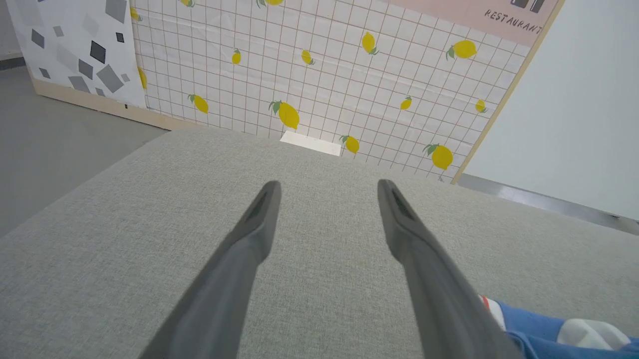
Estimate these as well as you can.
1. Estimate, in the real 3D scene, the distance from the spot at pixel x=538, y=329 to pixel x=47, y=231.
17.2 in
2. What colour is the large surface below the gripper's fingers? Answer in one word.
Grey
3. How far away does the spot at pixel x=538, y=329 sit from the point where this was shot?
7.5 in
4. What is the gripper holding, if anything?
Nothing
5. Distance of the lemon-patterned wall panel at pixel x=324, y=75 from camera < 14 in?
nope
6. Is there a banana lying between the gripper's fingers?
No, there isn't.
7. depth check: pixel x=217, y=42 vs pixel x=47, y=231, which is farther
pixel x=217, y=42
